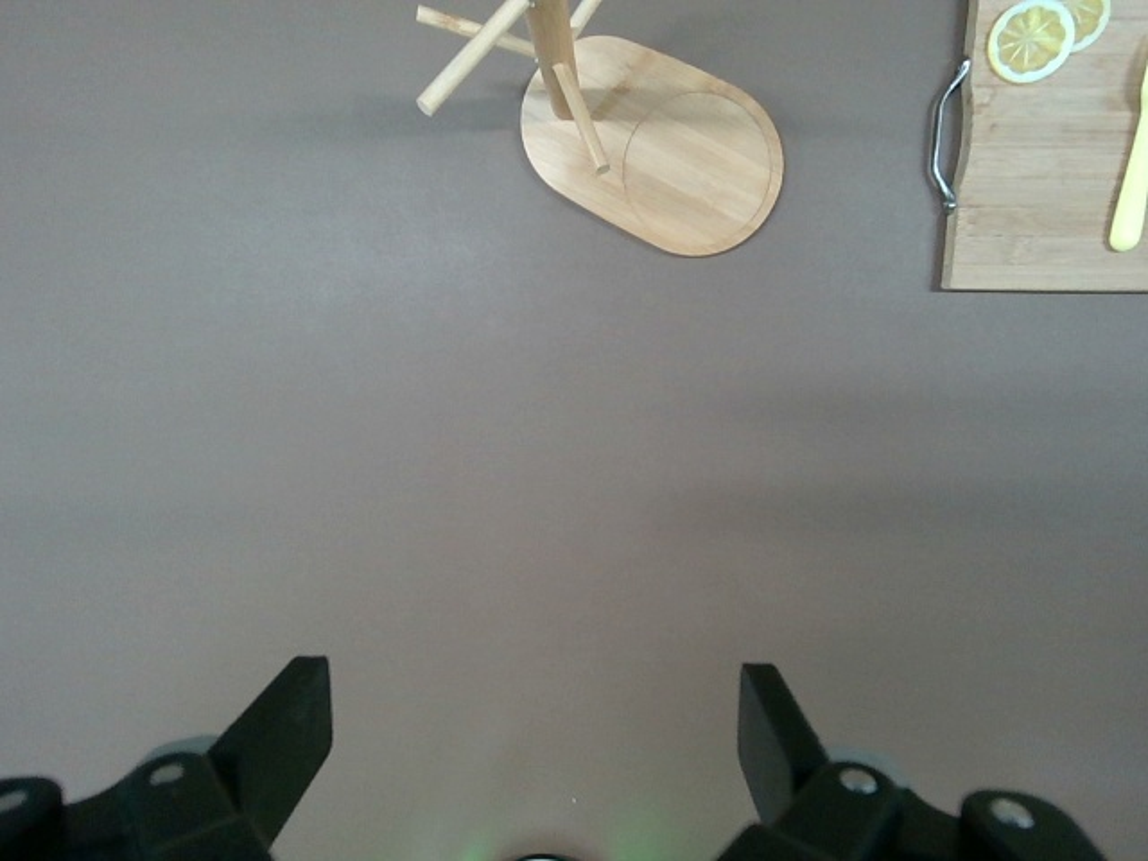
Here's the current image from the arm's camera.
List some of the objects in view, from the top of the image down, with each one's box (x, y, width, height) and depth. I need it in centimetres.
1. wooden cutting board: [942, 0, 206, 292], 54.4 cm
2. lemon slice: [987, 0, 89, 84], 52.4 cm
3. wooden mug rack: [416, 0, 368, 257], 55.6 cm

